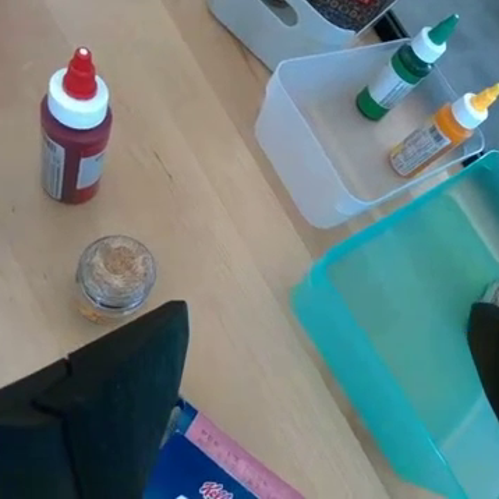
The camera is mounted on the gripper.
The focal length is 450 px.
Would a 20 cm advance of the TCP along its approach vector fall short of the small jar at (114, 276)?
no

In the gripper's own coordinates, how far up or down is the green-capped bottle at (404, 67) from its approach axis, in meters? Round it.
0.06 m up

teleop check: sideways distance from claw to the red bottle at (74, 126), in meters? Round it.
0.12 m to the left

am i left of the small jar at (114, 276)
no

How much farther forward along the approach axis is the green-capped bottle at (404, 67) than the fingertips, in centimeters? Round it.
roughly 33 cm

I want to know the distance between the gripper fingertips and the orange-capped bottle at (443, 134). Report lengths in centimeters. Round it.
roughly 33 cm

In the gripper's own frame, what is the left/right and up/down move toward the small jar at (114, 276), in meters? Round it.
0.10 m to the left, 0.04 m down

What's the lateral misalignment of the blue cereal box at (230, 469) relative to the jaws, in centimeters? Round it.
3 cm to the left

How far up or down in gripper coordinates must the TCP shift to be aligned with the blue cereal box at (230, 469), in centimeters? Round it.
7 cm down

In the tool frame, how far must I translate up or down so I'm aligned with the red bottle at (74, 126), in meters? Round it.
0.03 m up

